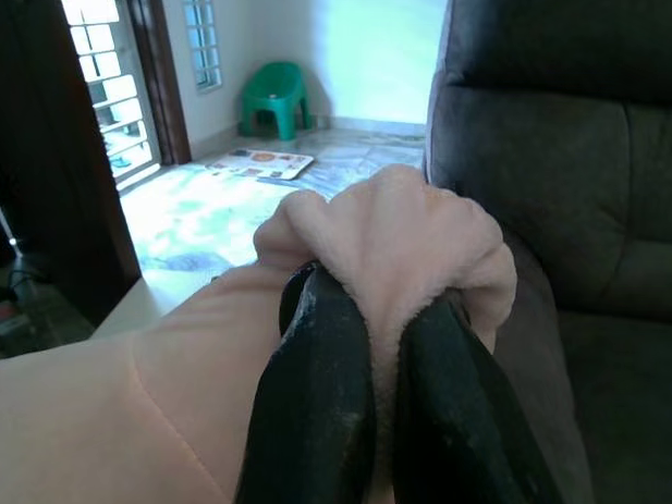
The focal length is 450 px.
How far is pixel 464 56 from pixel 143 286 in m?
0.750

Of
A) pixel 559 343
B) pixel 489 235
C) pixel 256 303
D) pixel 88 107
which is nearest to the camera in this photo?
pixel 489 235

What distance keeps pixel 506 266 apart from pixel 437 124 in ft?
2.256

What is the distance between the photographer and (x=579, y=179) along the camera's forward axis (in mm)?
642

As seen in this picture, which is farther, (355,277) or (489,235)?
(489,235)

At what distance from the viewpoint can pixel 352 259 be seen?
0.077 metres

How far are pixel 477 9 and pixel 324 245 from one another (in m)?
0.709

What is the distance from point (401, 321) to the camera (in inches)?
2.67

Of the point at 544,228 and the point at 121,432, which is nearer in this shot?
the point at 121,432

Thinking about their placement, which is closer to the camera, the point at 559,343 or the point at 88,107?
the point at 559,343

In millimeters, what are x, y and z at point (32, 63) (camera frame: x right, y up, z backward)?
(-569, 352, -814)

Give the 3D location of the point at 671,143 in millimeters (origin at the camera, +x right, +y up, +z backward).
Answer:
(474, 154, -620)

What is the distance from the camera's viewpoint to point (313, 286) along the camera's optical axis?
0.074 metres

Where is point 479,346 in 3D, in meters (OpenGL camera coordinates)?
(0.021, -0.014, -0.064)

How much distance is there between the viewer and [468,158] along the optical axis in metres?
0.693

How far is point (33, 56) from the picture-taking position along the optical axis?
2.625ft

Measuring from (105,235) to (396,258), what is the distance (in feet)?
3.130

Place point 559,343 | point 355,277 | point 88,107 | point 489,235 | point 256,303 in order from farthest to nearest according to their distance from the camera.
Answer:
point 88,107, point 559,343, point 256,303, point 489,235, point 355,277

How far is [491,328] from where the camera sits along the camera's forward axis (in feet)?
0.371

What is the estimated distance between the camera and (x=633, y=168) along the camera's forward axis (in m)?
0.630

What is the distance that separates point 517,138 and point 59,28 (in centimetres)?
78.4

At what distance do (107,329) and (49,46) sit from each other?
50.9cm

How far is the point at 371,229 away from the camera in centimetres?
8.6
